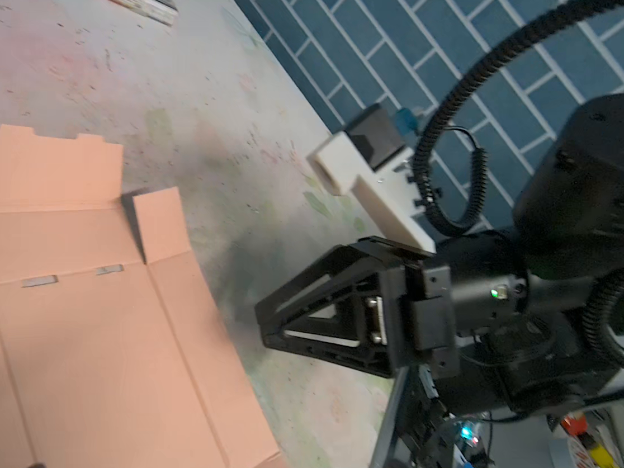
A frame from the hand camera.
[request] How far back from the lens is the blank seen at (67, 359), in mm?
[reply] 176 mm
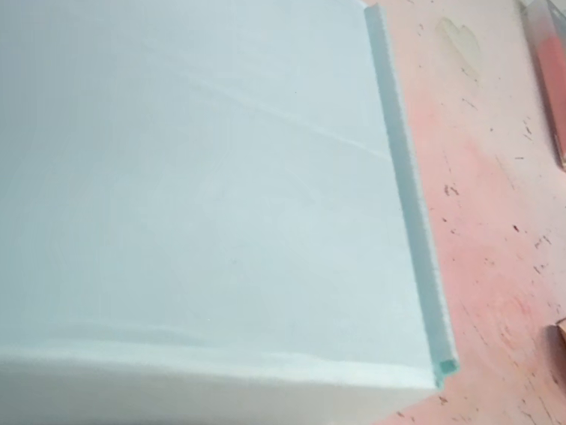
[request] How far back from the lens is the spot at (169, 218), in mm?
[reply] 82 mm
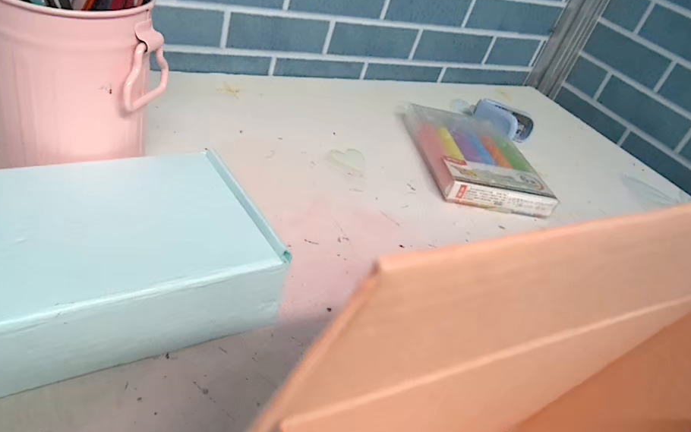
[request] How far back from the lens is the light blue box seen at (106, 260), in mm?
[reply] 225 mm
